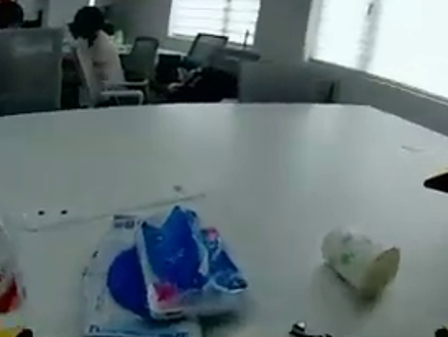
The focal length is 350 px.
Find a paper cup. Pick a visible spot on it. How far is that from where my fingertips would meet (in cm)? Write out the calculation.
Where the fingertips would meet: pixel (247, 306), depth: about 12.4 cm
Paper cup: pixel (370, 263), depth: about 37.2 cm
Ahead = object depth - fingertip depth = 37.2 - 12.4 = 24.8 cm
Right of the fingertips: about 13.4 cm
Down from the fingertips: about 5.4 cm
Total distance = sqrt(ahead^2 + right^2 + down^2) = sqrt(24.8^2 + 13.4^2 + 5.4^2) = 28.7 cm
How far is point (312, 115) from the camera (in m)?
1.137
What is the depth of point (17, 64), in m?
0.890
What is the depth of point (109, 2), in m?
5.397
